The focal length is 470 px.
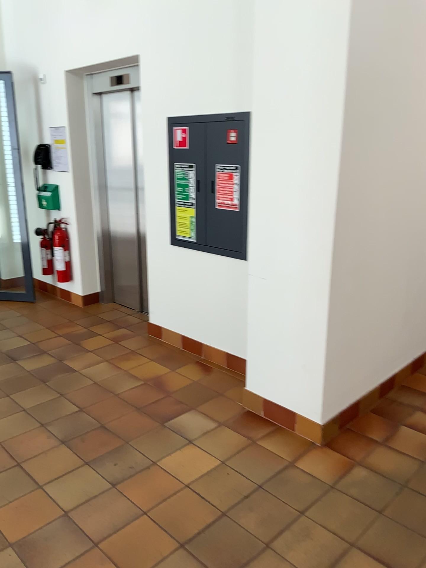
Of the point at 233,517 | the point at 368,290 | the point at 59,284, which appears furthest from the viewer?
the point at 59,284

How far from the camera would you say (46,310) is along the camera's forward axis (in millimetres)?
4809

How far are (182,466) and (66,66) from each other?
12.1 feet

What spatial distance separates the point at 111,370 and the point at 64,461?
108cm

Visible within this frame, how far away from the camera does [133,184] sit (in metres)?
4.55

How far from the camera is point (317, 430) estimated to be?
8.63 ft

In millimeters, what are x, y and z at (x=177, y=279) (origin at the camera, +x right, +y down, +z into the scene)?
(-281, 15, 3826)

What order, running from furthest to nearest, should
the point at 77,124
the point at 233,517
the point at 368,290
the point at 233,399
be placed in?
1. the point at 77,124
2. the point at 233,399
3. the point at 368,290
4. the point at 233,517

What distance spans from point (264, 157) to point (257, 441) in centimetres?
159

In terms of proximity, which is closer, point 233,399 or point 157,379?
point 233,399

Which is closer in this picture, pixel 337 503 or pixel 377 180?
pixel 337 503

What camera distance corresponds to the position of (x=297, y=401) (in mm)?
2707

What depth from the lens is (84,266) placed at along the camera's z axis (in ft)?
16.1

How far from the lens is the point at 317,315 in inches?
97.5

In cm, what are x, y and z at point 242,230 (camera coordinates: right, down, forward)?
(20, -32, 323)

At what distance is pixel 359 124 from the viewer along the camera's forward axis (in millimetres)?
2271

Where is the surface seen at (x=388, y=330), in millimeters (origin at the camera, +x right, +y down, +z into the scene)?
(1104, 331, 2957)

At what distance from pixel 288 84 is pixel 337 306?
1.15 metres

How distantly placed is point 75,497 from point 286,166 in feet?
6.34

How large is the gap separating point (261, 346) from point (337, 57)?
1609 millimetres

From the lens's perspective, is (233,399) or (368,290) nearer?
(368,290)

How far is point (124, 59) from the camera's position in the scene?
12.5 feet

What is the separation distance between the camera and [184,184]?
356cm
